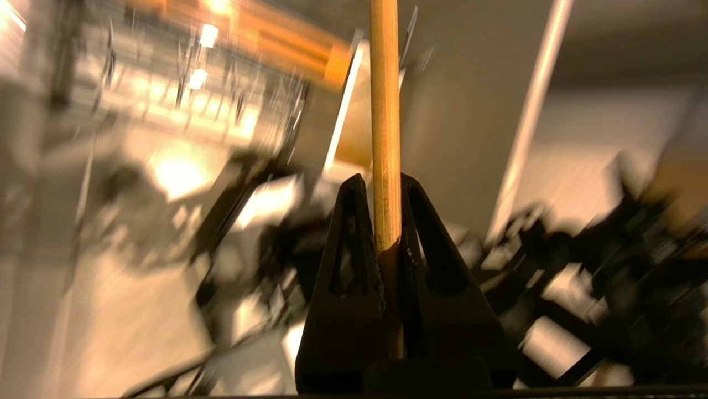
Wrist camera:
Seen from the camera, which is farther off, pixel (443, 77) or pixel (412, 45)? Pixel (412, 45).
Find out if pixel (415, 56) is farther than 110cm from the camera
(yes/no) No.
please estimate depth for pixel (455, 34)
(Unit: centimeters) 42.7cm.
